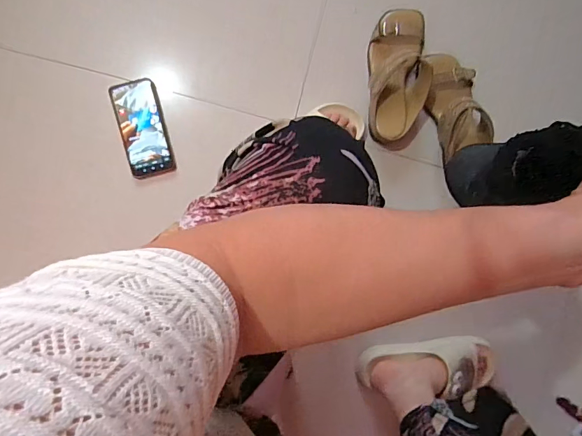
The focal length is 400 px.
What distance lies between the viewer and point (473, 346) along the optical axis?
741 mm

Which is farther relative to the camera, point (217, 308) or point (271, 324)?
point (271, 324)

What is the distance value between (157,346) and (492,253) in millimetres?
176

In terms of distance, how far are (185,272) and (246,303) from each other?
0.039 meters

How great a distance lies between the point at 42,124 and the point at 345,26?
568 mm

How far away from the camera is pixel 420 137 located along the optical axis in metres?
0.747

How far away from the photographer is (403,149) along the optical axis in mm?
769

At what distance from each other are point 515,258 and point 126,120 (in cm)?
67.1

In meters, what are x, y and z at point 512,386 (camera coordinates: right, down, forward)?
(0.427, 0.324, 0.782)

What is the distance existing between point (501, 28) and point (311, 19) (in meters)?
0.484

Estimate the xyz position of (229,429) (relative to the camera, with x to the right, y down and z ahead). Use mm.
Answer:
(-50, 170, 331)

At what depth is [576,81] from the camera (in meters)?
0.810

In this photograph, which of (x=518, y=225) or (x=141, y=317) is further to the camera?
(x=518, y=225)

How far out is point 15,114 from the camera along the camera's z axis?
2.320ft

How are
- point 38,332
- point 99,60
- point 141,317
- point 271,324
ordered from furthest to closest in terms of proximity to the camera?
point 99,60 → point 271,324 → point 141,317 → point 38,332

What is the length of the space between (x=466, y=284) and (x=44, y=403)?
20.1 cm

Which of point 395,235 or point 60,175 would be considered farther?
point 60,175

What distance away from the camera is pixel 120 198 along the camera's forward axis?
28.50 inches

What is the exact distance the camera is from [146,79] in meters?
0.712

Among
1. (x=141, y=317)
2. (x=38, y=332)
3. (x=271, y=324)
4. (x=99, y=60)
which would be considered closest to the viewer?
(x=38, y=332)

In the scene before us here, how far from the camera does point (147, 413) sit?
0.392 feet

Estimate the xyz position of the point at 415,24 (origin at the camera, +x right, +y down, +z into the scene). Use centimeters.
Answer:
(22.0, -34.3, 70.4)

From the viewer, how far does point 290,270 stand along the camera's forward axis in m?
0.205
